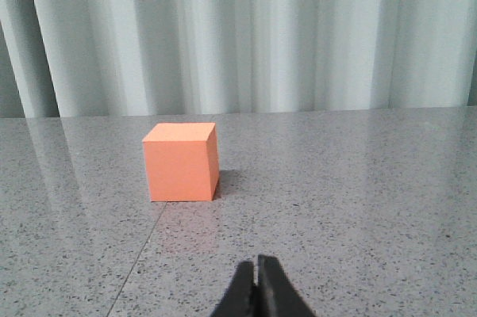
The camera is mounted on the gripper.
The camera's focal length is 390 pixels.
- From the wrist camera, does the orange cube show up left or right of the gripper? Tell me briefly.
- Left.
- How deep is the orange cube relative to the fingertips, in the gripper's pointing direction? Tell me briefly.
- 25.0 centimetres along the approach axis.
